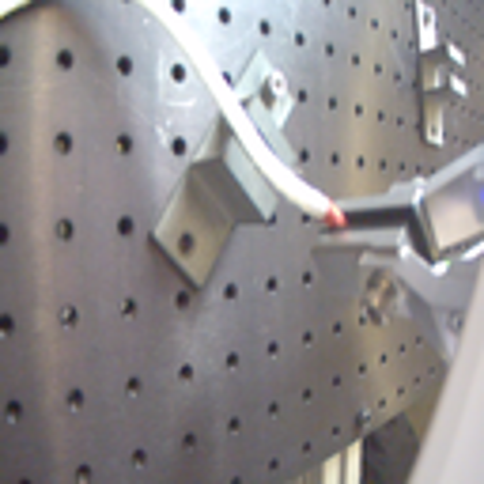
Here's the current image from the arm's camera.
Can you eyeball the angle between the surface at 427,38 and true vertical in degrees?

88

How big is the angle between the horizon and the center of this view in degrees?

54

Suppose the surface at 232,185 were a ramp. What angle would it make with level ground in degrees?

90

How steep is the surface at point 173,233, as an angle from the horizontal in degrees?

4

